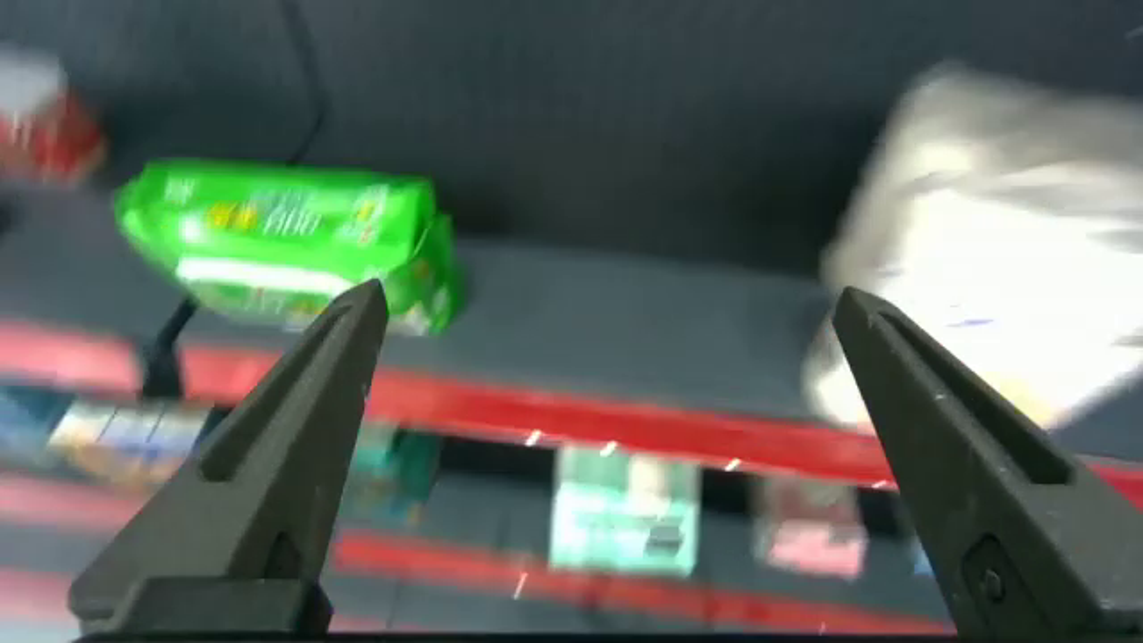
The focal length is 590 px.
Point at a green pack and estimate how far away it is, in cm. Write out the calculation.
Location: (268, 238)
Opposite edges: (126, 235), (452, 259)
Span in pixels = √((452 - 126)² + (259 - 235)²) = 327 px
Real span ≈ 19.4 cm
Depth = focal length · real span / span in pixels = 590 · 19.4 / 327 = 35.0 cm
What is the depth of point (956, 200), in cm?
28.2
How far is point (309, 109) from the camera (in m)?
0.578
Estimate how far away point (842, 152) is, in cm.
54.7
